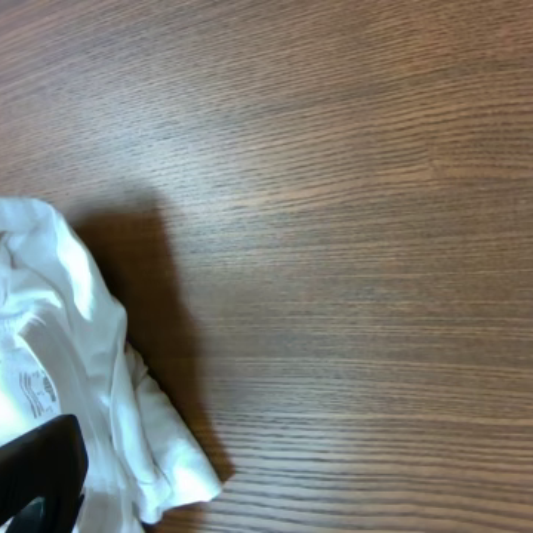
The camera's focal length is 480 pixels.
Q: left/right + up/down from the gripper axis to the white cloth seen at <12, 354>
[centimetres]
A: left 17, down 8
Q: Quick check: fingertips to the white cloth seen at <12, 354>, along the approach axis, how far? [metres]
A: 0.14
